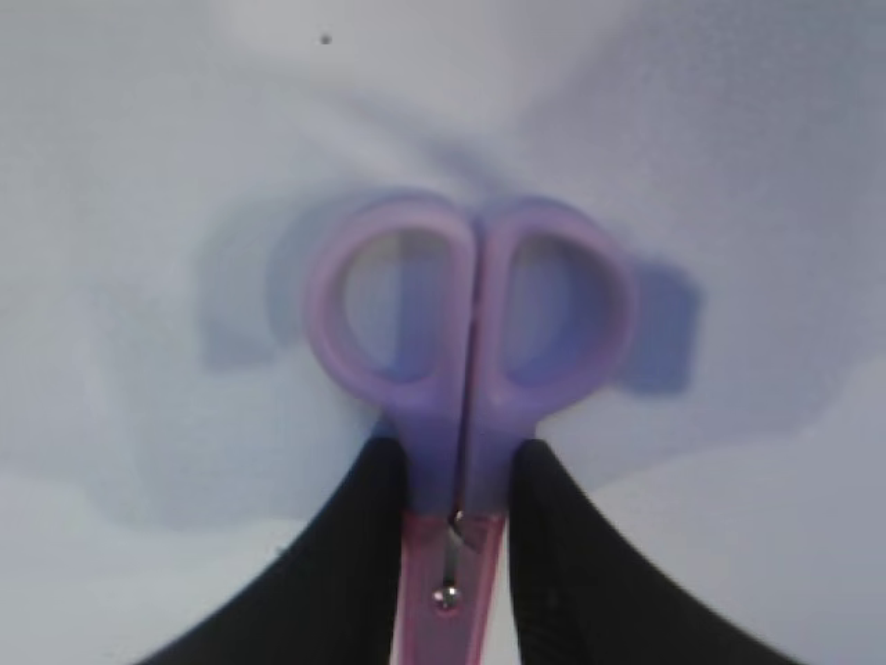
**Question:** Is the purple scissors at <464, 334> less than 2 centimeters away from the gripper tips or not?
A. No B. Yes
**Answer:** A

